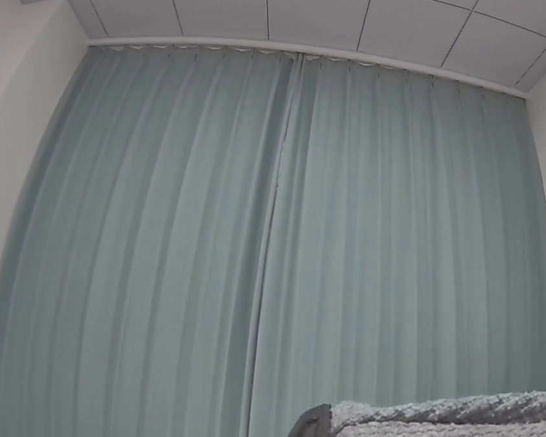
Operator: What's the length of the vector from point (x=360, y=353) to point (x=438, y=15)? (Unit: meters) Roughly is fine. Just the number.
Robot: 2.0
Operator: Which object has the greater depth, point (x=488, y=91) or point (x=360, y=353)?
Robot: point (x=488, y=91)
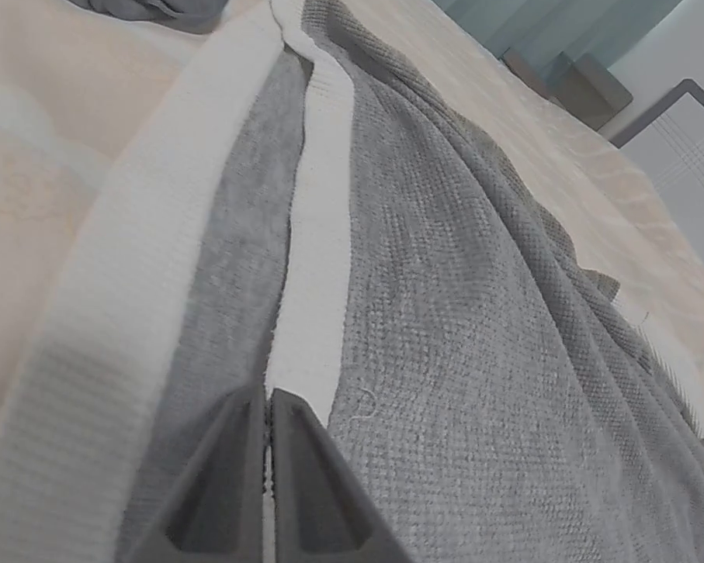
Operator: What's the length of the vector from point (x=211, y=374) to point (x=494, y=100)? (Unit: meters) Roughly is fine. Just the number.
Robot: 0.6
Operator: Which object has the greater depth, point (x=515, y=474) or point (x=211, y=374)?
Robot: point (x=515, y=474)
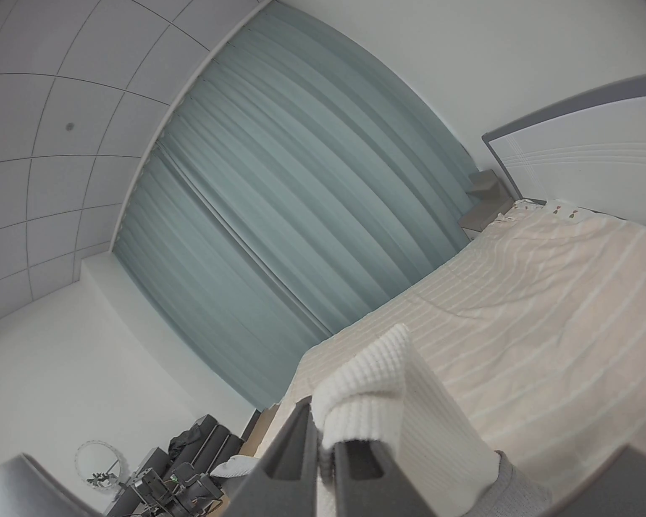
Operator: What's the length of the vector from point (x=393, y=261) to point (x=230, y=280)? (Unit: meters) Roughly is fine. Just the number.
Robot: 1.4
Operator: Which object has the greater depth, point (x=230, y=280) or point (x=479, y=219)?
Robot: point (x=230, y=280)
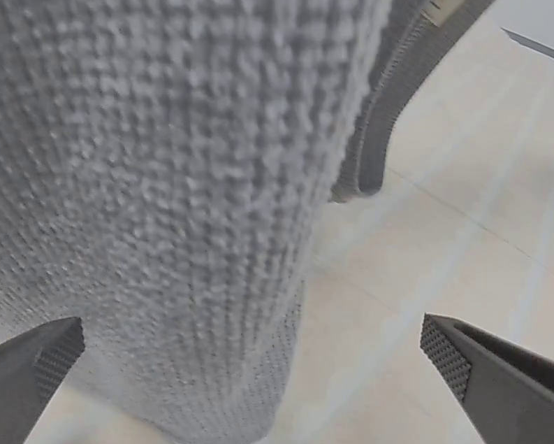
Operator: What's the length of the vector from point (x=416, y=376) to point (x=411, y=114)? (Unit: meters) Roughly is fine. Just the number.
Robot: 0.4
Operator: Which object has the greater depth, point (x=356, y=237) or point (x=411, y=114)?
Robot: point (x=411, y=114)
